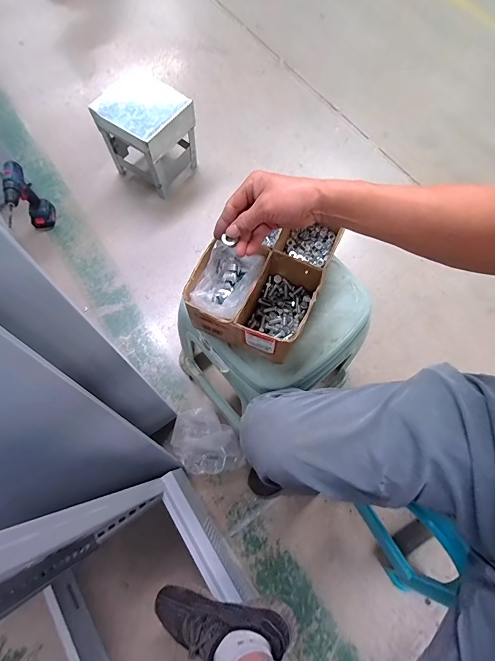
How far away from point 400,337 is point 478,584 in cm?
72.9

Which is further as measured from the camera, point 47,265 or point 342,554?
point 47,265

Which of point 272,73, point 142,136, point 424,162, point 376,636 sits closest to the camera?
point 376,636

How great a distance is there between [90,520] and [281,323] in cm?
36.7

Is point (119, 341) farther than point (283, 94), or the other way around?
point (283, 94)

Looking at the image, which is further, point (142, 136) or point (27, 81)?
point (27, 81)

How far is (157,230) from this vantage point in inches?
46.60

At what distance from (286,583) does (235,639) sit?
1.095 feet

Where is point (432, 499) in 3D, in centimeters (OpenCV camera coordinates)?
(23.7, 21.6, 43.0)

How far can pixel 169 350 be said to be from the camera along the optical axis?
1039 mm

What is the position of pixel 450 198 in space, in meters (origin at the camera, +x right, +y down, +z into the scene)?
(0.224, -0.146, 0.370)

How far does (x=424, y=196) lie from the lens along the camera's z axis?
1.246 ft

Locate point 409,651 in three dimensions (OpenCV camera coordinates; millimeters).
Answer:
(373, 739, 777)

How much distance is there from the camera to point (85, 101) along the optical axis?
137.7 cm

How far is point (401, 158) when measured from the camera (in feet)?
4.245

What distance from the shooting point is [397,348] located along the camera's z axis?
1026mm

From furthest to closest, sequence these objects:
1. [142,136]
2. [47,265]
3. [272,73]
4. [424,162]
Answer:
[272,73], [424,162], [47,265], [142,136]

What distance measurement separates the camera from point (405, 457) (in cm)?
39.9

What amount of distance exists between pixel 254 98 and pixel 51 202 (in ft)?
2.937

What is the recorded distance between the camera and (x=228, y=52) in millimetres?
1454

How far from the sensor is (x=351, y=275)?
61.2 cm

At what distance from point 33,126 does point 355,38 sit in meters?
1.417

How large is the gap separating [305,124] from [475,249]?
3.941ft
